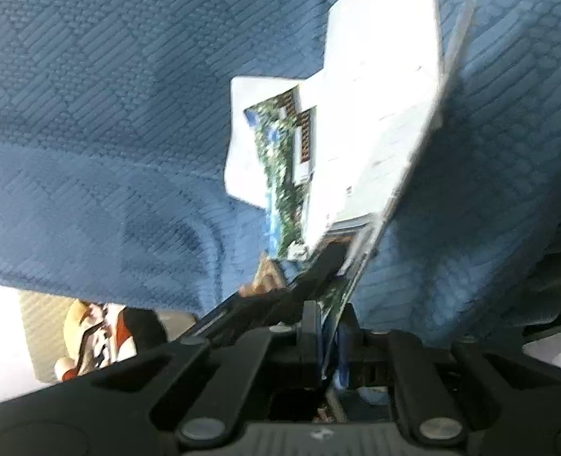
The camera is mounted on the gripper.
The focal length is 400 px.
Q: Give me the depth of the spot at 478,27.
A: 22.8 centimetres
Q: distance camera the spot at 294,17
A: 43.6 centimetres
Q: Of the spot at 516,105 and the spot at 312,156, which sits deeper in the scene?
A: The spot at 312,156
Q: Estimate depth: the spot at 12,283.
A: 64.1 centimetres
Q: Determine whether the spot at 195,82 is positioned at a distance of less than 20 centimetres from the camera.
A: No
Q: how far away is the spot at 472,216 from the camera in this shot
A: 23.8 centimetres
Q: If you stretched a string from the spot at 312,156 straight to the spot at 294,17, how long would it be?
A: 17.6 centimetres
